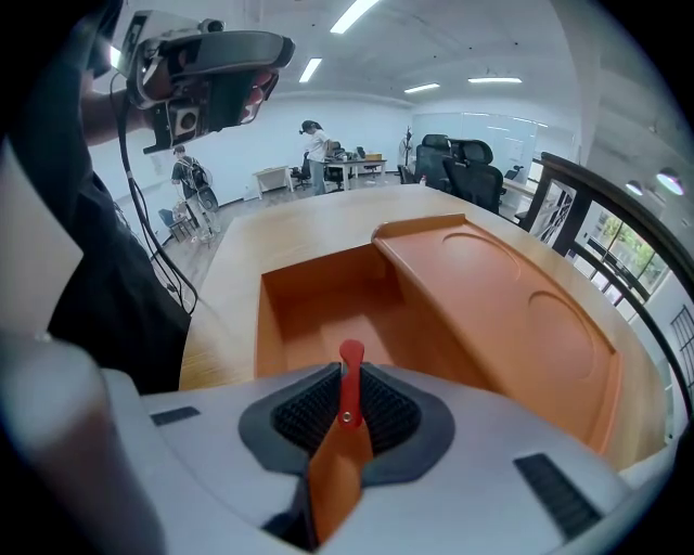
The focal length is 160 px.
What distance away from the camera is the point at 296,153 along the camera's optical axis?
369.5 centimetres

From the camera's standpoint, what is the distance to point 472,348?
8.5cm

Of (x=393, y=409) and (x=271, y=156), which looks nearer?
(x=393, y=409)

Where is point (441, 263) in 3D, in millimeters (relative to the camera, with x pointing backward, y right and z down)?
(-138, 86, -17)

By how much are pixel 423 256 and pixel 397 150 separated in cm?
633.1

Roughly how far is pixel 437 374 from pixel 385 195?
576 mm

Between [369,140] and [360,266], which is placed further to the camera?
[369,140]

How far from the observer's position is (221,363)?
0.14m

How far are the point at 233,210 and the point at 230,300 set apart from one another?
4.56 m

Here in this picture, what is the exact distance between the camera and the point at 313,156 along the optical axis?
229.4cm

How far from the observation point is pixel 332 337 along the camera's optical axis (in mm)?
162

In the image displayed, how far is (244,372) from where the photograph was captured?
13.6cm

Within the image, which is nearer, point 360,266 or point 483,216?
point 360,266

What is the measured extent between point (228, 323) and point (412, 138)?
6406mm

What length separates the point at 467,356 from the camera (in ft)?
0.29

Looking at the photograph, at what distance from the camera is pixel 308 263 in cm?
16.5

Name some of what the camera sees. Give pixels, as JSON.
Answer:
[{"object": "flat lid", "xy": [510, 315]}]

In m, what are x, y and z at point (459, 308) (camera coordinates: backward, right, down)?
(-0.105, 0.081, 0.019)
